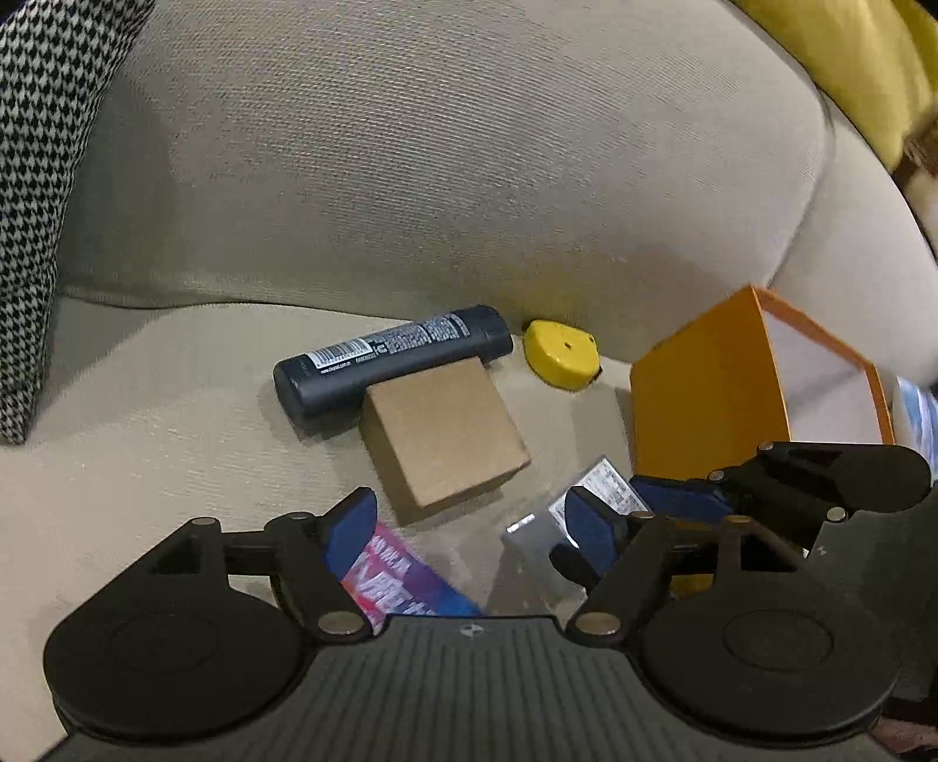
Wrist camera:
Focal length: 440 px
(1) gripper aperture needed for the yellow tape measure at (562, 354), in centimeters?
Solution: 5.5 cm
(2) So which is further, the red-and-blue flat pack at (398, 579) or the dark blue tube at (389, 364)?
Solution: The dark blue tube
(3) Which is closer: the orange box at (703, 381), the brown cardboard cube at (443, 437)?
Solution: The brown cardboard cube
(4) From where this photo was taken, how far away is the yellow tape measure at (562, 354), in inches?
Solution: 10.5 in
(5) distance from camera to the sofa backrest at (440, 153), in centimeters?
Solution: 20.0 cm
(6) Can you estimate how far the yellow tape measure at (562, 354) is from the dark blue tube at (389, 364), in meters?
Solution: 0.114 m
